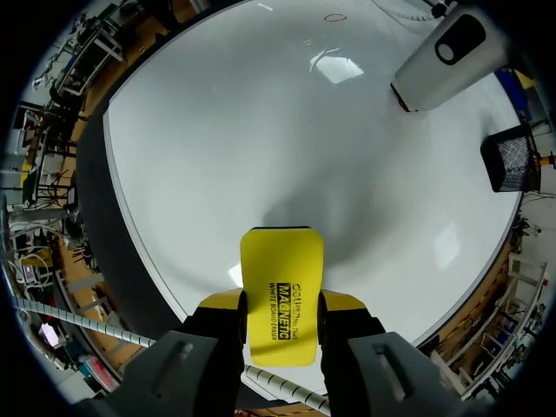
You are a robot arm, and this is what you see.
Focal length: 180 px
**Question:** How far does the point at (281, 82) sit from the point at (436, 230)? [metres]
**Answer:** ~0.217 m

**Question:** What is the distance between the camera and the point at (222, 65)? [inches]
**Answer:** ~6.0 in

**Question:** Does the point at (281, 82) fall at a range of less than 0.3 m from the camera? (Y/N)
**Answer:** Y

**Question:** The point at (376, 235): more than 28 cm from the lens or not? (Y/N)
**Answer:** N

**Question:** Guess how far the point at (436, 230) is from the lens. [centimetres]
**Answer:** ~13.9 cm

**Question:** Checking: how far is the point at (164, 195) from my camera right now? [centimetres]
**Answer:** ~16.1 cm

